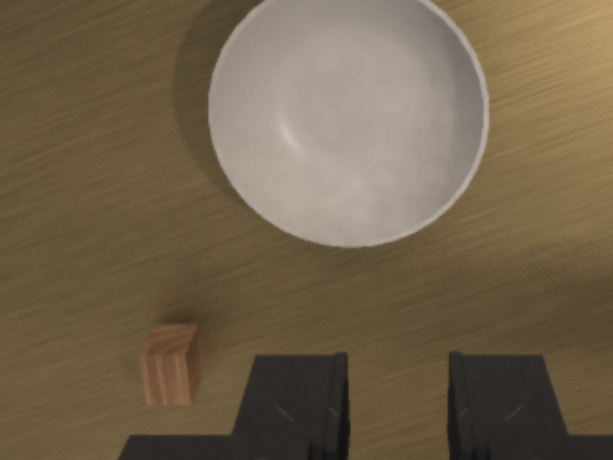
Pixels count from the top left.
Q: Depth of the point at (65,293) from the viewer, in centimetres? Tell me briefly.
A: Measured from the camera, the point at (65,293) is 49.2 centimetres away.
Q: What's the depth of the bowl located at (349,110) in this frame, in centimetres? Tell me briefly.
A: The distance between the lens and the bowl located at (349,110) is 41.6 centimetres.
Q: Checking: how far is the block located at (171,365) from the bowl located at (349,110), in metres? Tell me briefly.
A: Between the block located at (171,365) and the bowl located at (349,110), the distance is 0.197 metres.
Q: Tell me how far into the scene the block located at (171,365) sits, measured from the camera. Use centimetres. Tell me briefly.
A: Along the camera's viewing axis, the block located at (171,365) is 46.7 centimetres out.
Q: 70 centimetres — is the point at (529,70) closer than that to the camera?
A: yes
